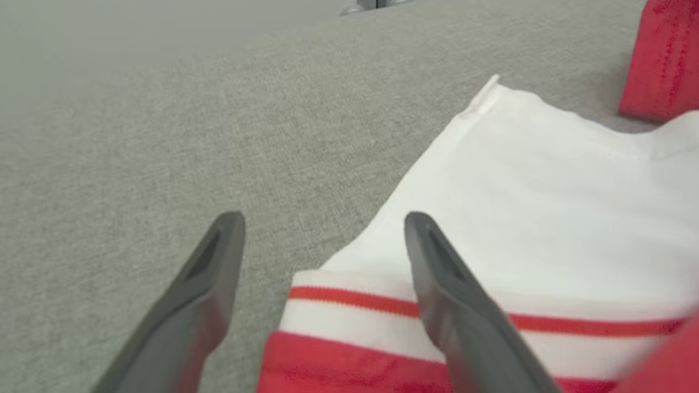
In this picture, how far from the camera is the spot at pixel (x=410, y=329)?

103 mm, roughly.

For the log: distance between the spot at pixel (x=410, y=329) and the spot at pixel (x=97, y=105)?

Somewhere around 193 mm.

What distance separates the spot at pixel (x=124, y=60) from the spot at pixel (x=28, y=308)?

approx 469 mm

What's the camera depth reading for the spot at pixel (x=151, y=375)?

64 mm, roughly.

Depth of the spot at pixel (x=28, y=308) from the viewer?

Close to 121 mm.

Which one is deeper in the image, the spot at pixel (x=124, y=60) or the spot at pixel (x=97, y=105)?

The spot at pixel (x=124, y=60) lies farther out.

